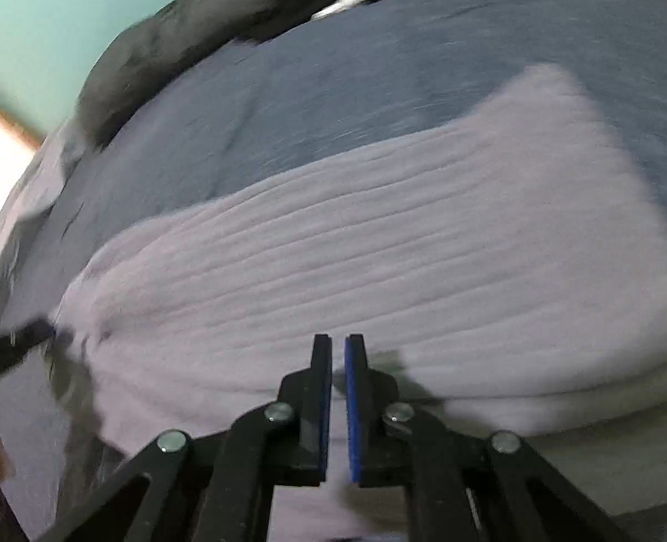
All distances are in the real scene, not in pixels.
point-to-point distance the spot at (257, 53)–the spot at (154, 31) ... 454 mm.
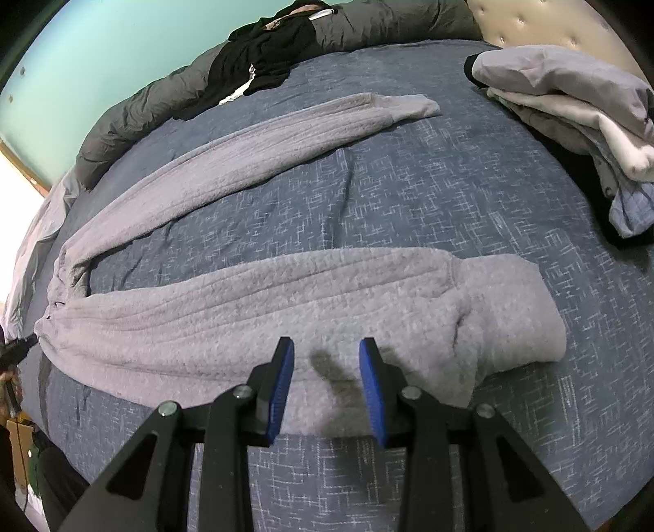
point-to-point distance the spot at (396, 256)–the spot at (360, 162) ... 152 mm.
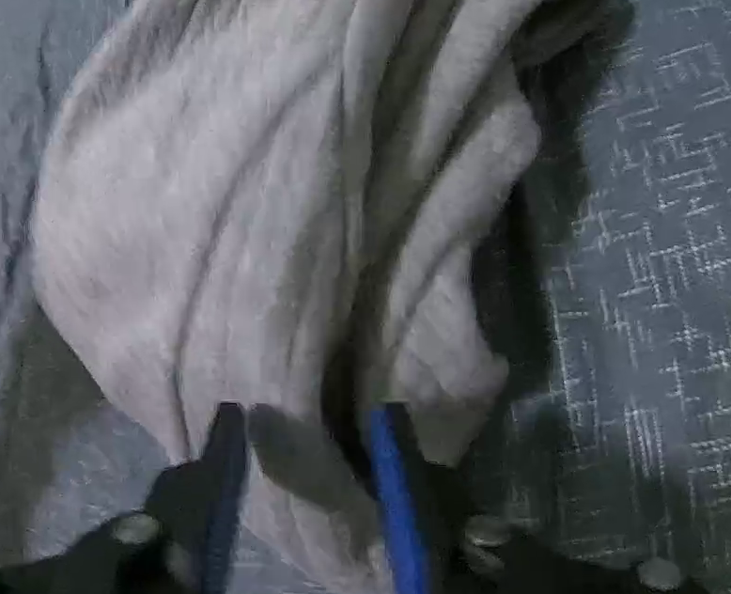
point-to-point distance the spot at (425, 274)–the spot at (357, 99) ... 48 mm.
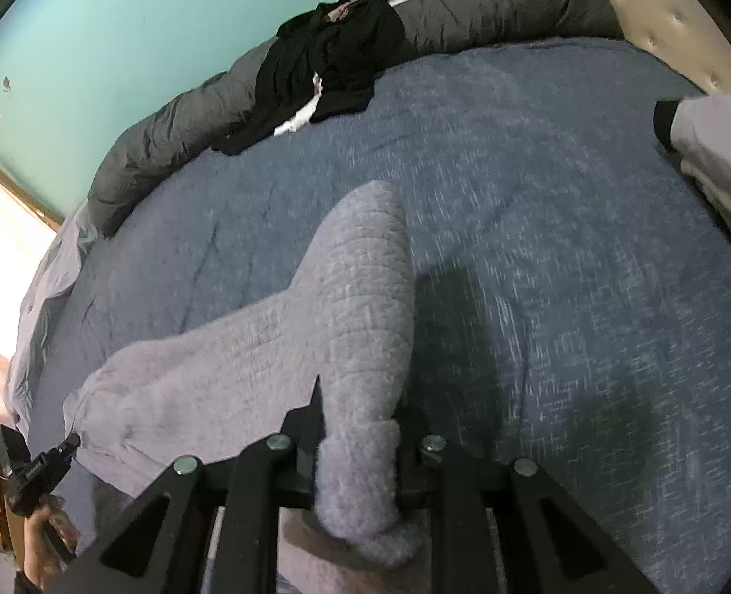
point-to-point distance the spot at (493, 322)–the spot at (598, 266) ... 106 mm.
